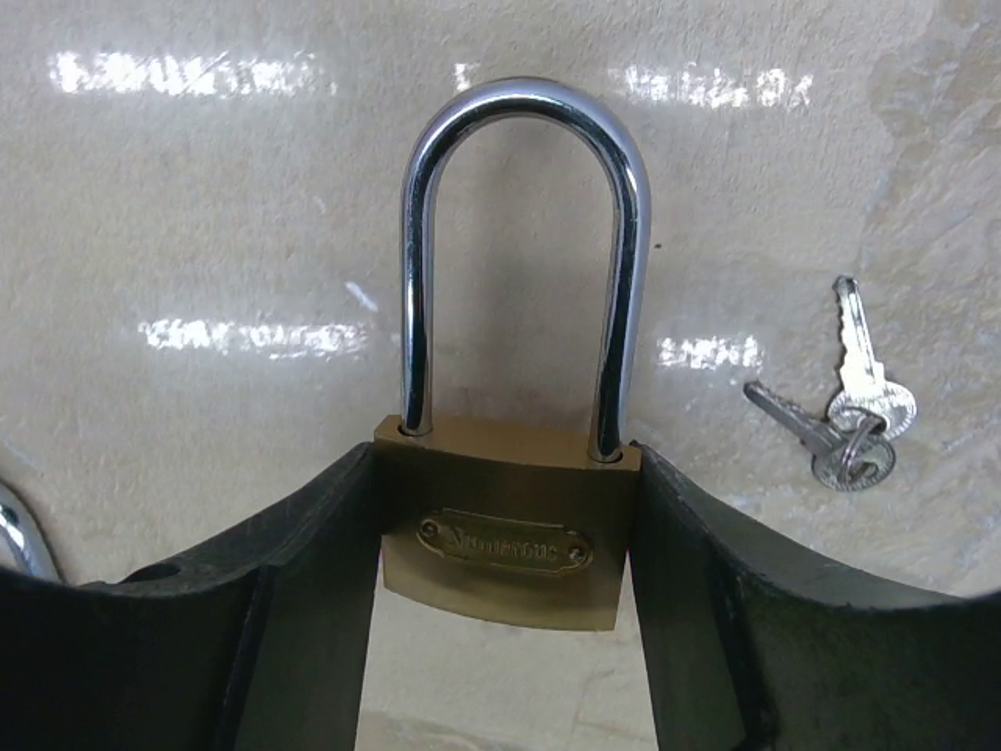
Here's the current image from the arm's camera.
For a two-finger grasp, how wide is the brass padlock?
A) 1.2in
B) 1.8in
B
real length of the brass padlock?
A) 1.1in
B) 8.2in
C) 2.2in
D) 4.2in
D
If I'm looking through this camera, how far away is the brass padlock?
A) 5.0in
B) 8.0in
A
